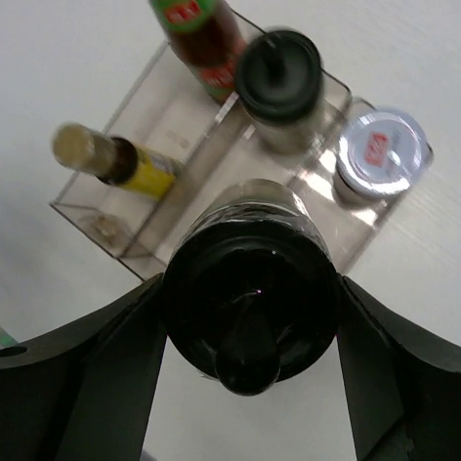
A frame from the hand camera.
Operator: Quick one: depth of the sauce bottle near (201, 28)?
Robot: 24.8cm
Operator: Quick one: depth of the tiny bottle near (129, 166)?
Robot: 27.1cm
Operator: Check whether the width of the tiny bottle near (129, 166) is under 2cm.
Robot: No
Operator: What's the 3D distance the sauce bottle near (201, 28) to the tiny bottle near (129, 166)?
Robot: 10.5cm
